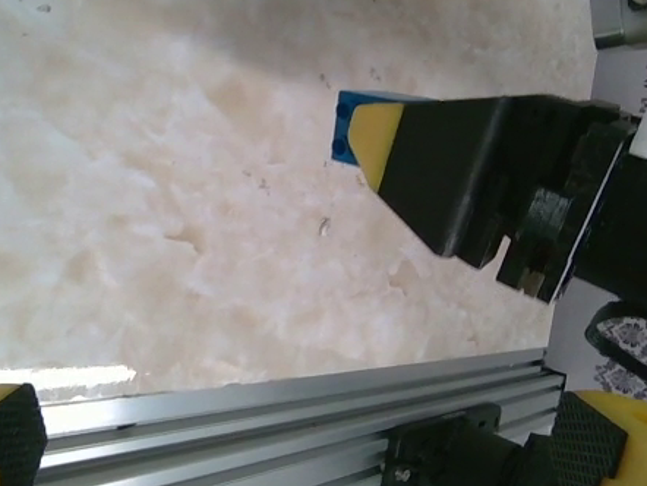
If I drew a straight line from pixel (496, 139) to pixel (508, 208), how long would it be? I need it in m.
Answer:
0.024 m
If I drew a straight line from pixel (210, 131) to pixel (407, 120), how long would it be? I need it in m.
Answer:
0.133 m
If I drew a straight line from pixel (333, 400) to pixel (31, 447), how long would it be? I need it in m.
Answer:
0.356 m
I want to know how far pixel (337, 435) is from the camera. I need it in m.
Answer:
0.442 m
